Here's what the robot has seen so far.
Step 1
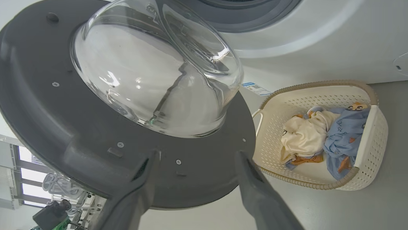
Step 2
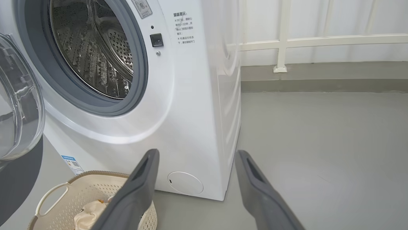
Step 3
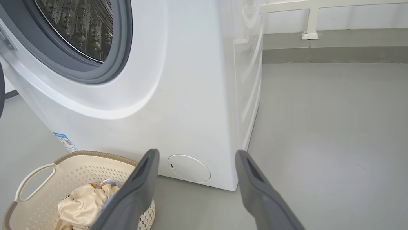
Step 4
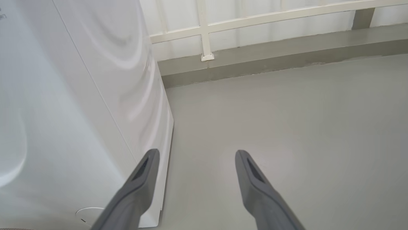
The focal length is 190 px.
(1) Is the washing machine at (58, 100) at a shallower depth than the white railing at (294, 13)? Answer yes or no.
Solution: yes
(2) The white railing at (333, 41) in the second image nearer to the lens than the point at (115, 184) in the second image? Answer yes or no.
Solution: no
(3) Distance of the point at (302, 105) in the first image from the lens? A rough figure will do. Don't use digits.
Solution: fifty-three centimetres
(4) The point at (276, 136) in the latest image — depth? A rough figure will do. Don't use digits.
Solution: fifty-nine centimetres
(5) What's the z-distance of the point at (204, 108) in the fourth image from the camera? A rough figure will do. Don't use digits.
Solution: seventy-six centimetres
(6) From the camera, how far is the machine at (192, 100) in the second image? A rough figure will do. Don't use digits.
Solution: thirty-six centimetres
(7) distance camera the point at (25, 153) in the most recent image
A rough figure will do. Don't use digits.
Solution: twenty-five centimetres
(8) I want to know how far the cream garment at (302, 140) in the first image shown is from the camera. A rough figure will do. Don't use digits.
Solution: forty-six centimetres
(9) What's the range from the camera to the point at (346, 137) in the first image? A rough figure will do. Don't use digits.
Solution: thirty-seven centimetres
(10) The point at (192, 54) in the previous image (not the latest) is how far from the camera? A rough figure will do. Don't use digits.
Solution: twenty-four centimetres
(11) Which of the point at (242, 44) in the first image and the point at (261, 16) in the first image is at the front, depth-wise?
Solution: the point at (261, 16) in the first image
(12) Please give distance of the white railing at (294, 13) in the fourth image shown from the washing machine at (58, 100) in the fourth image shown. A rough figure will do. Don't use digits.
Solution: ninety-seven centimetres
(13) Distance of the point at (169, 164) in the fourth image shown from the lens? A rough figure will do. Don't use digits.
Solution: fifty-six centimetres
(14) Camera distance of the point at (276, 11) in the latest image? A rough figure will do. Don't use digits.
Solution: ninety centimetres
